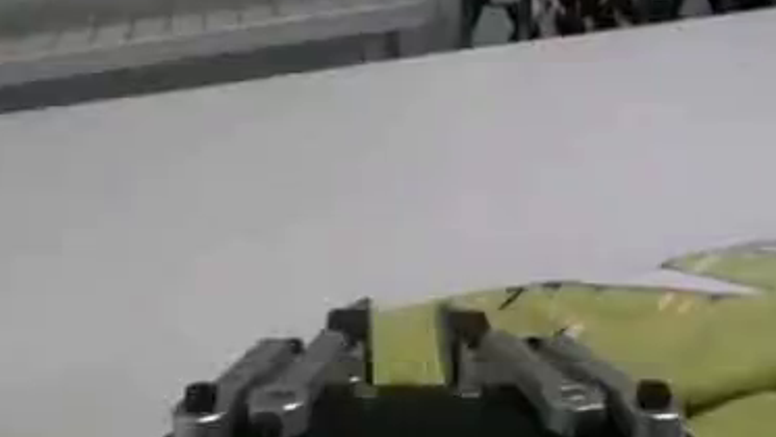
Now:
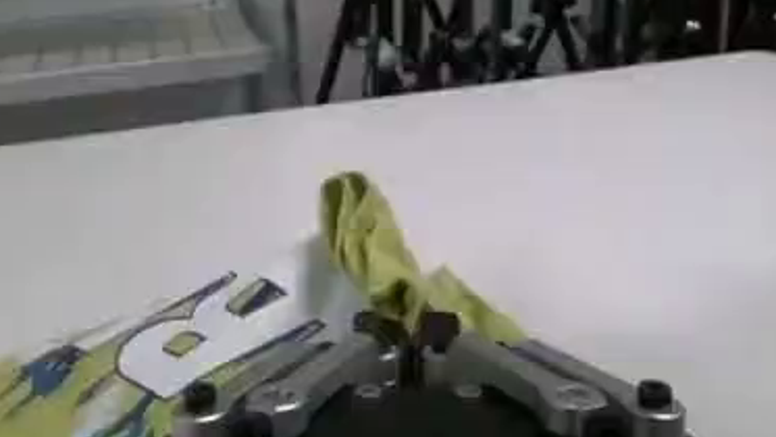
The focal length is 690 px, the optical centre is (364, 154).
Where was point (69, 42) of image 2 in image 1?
[229, 1]
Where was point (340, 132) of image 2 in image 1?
[579, 61]
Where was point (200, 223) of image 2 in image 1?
[490, 140]
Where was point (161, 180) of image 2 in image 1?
[423, 104]
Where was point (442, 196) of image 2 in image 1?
[726, 113]
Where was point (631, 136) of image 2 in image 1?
out of view
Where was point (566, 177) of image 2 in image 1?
out of view
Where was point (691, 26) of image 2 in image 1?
out of view
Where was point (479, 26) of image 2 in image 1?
out of view
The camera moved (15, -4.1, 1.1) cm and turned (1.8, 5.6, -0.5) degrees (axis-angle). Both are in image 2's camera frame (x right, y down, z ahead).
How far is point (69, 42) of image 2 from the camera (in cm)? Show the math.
Same point in image 1: (229, 1)
Lens distortion: small
Without the rotation = (229, 1) rotated by (-1.8, -5.6, 0.5) degrees = (160, 19)
Shift in x = 160 - 69 = 91 px
Pixels from centre = 160 - 364 = -204 px
Depth = (focal length * move right - pixels from centre * move ahead) / shift = (690 * 15 - (-204) * 1.1) / 91 = (10350 - (-224.4)) / 91 = 10574.4 / 91 = 116.2 cm
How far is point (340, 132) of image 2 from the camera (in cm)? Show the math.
Same point in image 1: (579, 61)
Lens distortion: small
Without the rotation = (579, 61) rotated by (-1.8, -5.6, 0.5) degrees = (507, 87)
Shift in x = 507 - 340 = 167 px
Pixels from centre = 507 - 364 = 143 px
Depth = (focal length * move right - pixels from centre * move ahead) / shift = (690 * 15 - 143 * 1.1) / 167 = (10350 - 157.3) / 167 = 10192.7 / 167 = 61.0 cm
